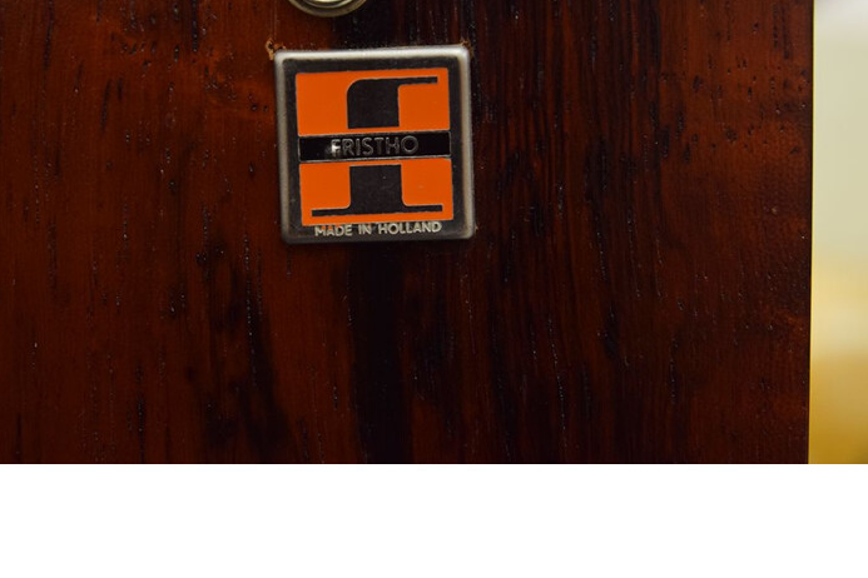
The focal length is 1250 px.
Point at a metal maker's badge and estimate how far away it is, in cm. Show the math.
Pixel: (373, 145)
Opposite edges: (276, 73), (474, 215)
Size in pixels = √((474 − 276)² + (215 − 73)²) = 244 px
True size ≈ 2.7 cm
Depth = focal length × true size / size in pixels = 1250 × 2.7 / 244 = 13.8 cm
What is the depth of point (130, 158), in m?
0.142
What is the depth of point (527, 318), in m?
0.143
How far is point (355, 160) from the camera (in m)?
0.141
